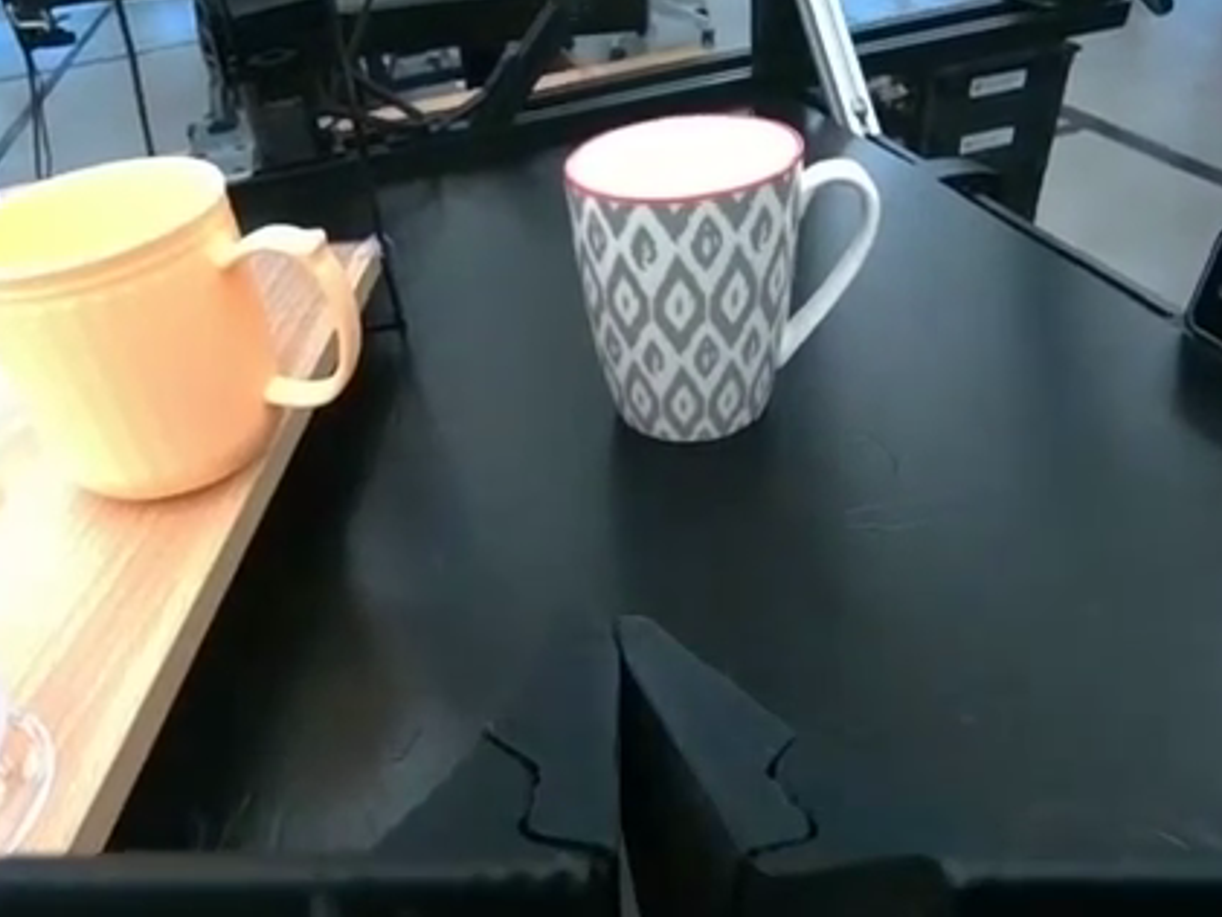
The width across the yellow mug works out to 97 millimeters.
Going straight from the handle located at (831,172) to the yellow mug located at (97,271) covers 242 millimeters.
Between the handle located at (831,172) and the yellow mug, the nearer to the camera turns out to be the yellow mug.
